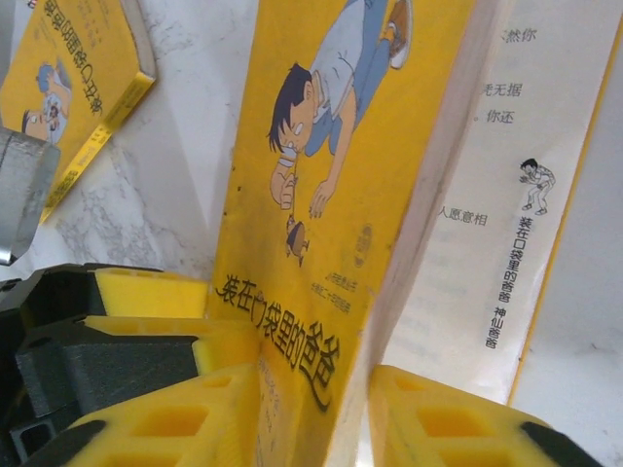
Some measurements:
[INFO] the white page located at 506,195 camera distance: 12.9cm
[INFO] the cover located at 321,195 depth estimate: 11.2cm
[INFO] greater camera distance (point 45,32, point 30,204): Point 45,32
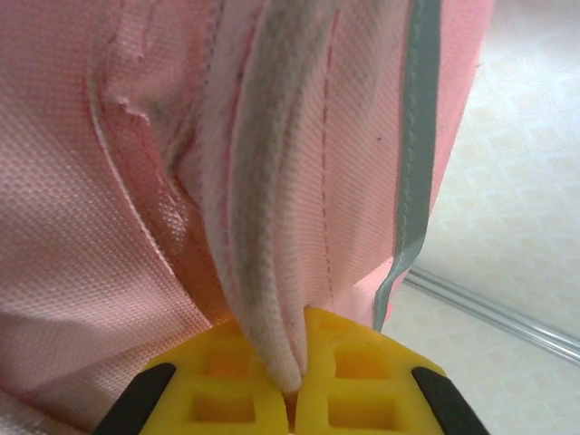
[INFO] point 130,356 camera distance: 7.6cm
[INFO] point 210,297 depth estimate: 7.5cm
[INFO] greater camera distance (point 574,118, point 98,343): Point 574,118
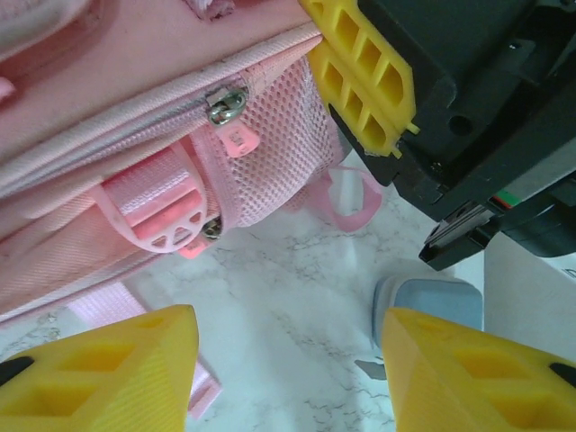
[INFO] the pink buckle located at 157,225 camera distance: 11.9cm
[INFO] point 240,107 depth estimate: 12.0cm
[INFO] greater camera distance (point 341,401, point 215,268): Point 341,401
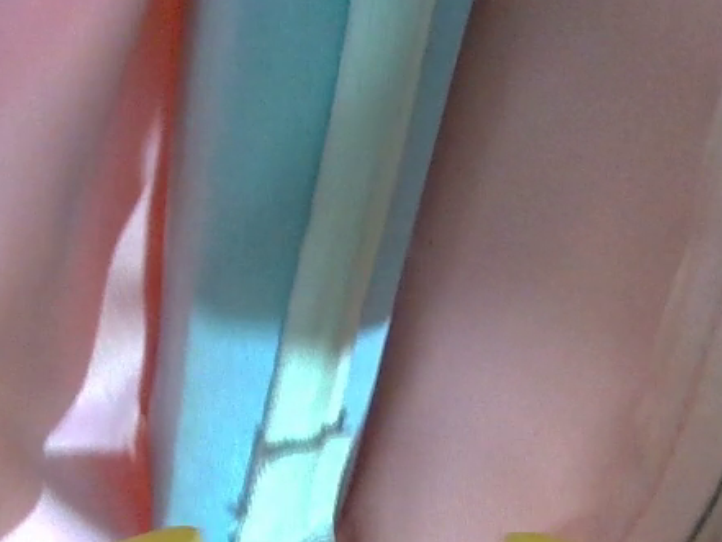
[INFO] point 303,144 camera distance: 7.7cm
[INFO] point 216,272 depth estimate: 8.2cm
